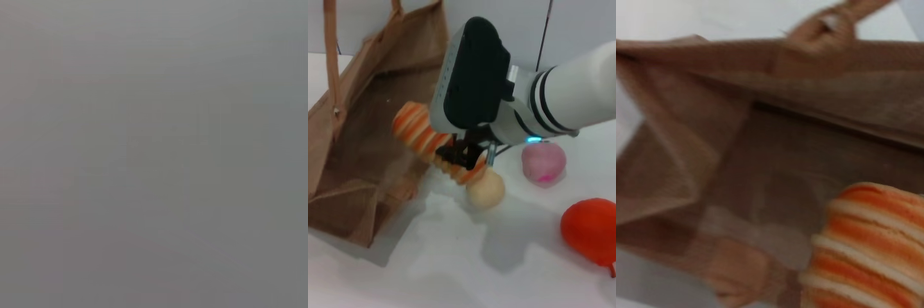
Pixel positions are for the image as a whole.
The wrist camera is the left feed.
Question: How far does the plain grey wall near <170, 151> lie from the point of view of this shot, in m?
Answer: 0.448 metres

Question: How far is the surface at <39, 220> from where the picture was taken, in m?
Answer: 0.368 metres

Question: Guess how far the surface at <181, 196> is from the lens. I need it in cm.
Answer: 44.6 centimetres

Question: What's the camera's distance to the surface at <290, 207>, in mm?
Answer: 526 millimetres

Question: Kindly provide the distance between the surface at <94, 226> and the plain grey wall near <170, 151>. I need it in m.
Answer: 0.090 metres

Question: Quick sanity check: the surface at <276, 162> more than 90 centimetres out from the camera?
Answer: nope

